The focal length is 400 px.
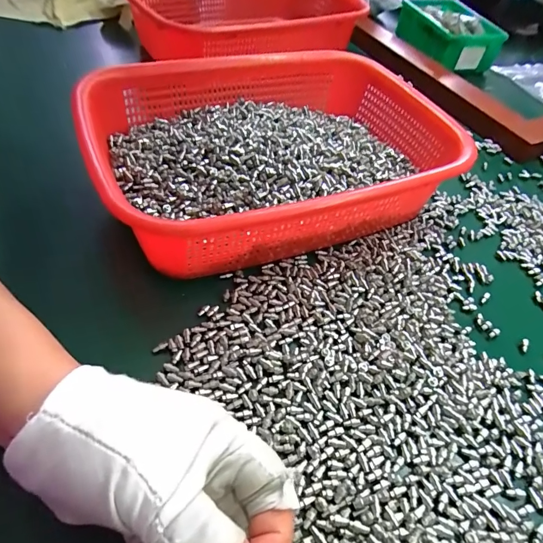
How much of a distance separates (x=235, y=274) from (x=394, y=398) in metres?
0.14

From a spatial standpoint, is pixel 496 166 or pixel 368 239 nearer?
pixel 368 239

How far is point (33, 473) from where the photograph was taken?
0.15m

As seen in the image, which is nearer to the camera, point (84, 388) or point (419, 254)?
point (84, 388)

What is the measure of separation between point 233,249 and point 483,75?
21.38 inches

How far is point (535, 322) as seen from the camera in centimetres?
30.1

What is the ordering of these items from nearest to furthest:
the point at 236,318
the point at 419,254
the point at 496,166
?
the point at 236,318 → the point at 419,254 → the point at 496,166

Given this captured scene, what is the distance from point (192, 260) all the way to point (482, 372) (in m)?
0.20

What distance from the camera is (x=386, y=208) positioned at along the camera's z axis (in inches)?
12.18

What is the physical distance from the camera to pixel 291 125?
37.3 centimetres

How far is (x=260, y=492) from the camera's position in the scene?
0.16 m

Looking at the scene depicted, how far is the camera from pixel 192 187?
30.3cm

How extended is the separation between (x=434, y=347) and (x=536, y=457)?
0.264ft

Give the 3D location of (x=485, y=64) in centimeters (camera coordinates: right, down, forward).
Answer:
(30.8, -29.9, 58.2)

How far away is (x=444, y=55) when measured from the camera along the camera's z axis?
55.6 centimetres

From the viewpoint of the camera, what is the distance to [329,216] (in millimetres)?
285

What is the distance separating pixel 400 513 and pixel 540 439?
0.335 ft

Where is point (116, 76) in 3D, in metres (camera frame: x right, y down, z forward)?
(-0.128, -0.161, 0.334)

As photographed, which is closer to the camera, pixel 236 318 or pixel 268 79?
pixel 236 318

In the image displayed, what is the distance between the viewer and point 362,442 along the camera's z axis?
0.749ft

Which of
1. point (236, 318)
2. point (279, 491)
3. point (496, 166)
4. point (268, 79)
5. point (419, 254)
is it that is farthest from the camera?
point (496, 166)

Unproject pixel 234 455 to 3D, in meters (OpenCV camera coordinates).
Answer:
(-0.015, 0.076, 0.167)
